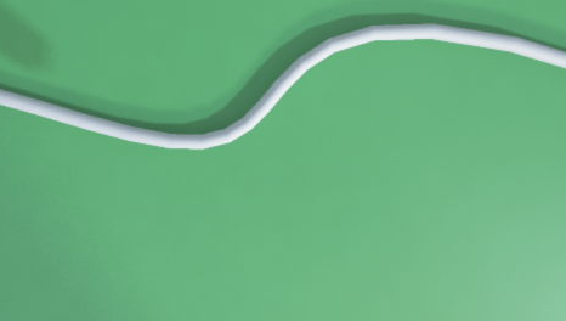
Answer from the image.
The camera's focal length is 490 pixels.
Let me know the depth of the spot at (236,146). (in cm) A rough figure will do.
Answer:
18 centimetres.
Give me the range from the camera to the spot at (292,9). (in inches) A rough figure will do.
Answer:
Its depth is about 7 inches.
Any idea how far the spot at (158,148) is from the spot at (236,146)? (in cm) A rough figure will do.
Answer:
roughly 3 centimetres
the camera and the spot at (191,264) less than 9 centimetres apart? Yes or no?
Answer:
no
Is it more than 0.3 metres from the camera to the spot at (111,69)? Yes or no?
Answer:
no
